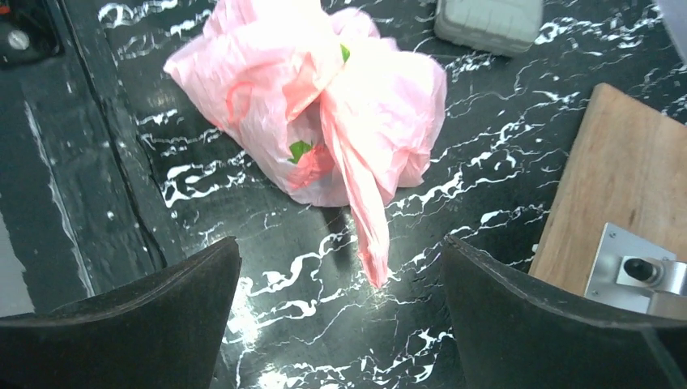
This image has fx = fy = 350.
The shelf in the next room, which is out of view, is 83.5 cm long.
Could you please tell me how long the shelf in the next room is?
83.5 cm
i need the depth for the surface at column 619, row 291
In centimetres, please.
around 41.2 cm
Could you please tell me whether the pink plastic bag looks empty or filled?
Filled with something
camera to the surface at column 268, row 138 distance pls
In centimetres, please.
around 28.9 cm
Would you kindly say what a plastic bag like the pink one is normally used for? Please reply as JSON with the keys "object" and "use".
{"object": "plastic bag", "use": "holding and carrying items"}
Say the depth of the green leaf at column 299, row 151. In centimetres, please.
around 32.9 cm
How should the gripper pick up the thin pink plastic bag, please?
Gently, by its twisted top
